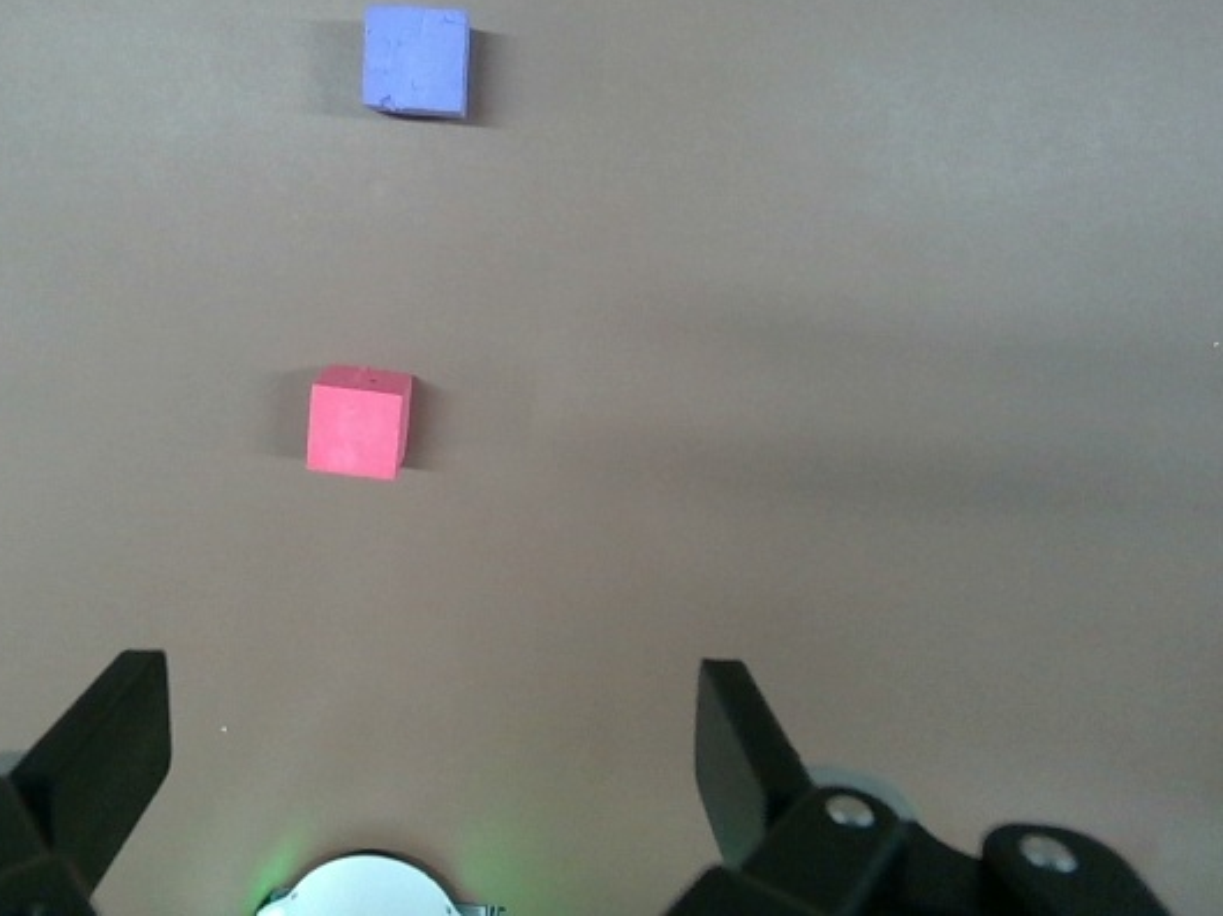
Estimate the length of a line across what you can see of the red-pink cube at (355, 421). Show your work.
True size ≈ 6.5 cm
Edge pixels: (309, 416), (407, 428)
Size in the image = √((407 − 309)² + (428 − 416)²) = 99 px
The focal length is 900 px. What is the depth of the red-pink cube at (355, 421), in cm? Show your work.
Depth = focal length × true size / size in the image = 900 × 6.5 / 99 = 59.1 cm
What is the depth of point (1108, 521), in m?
0.648
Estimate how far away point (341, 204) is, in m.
0.613
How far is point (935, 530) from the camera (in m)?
0.652
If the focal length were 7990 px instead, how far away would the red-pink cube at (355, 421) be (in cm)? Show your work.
Depth = focal length × true size / size in the image = 7990 × 6.5 / 99 = 524.6 cm
